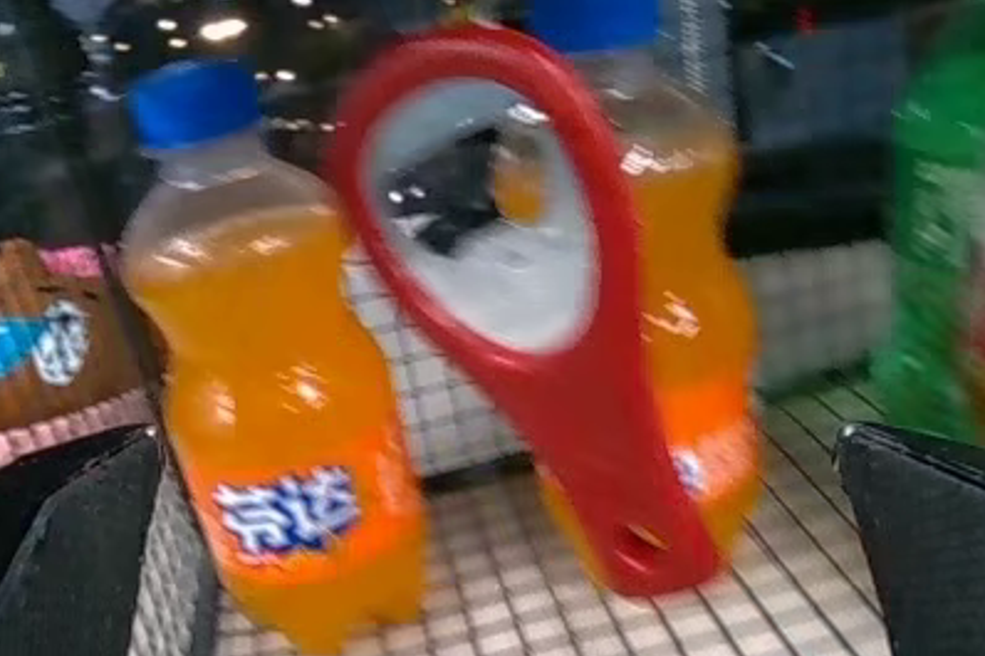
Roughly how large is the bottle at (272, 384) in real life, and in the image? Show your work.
Real size ≈ 16.3 cm
Edge pixels: (173, 64), (350, 634)
Size in pixels = √((350 - 173)² + (634 - 64)²) = 597 px
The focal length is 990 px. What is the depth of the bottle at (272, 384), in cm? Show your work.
Distance = focal length × real size / size in pixels = 990 × 16.3 / 597 = 27.0 cm
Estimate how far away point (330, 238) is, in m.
0.25
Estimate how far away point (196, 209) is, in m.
0.24
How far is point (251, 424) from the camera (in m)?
0.26
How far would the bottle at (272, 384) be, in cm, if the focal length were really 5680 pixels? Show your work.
Distance = focal length × real size / size in pixels = 5680 × 16.3 / 597 = 155.1 cm
